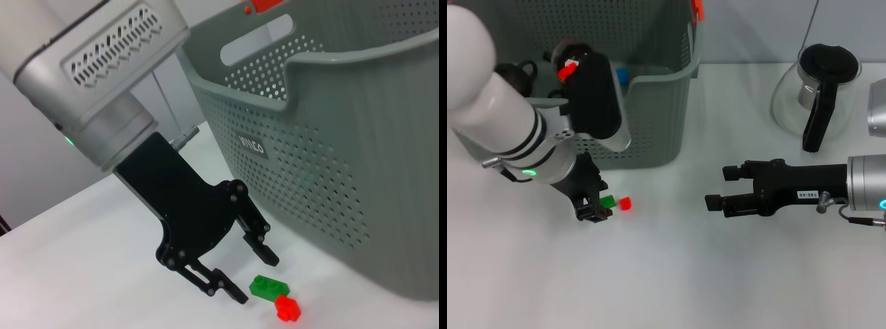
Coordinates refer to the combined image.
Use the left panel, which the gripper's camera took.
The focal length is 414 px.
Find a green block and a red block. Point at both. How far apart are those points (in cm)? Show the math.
Green block: pixel (269, 284), depth ≈ 35.6 cm
Red block: pixel (288, 309), depth ≈ 32.5 cm
Difference in the image plane ≈ 1.6 cm
Depth difference = 35.6 − 32.5 = 3.1 cm
Total distance = √(difference in the image plane² + depth difference²) = √(1.6² + 3.1²) = 3.5 cm
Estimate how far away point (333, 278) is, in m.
0.350
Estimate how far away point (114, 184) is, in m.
0.691
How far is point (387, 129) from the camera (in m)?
0.221
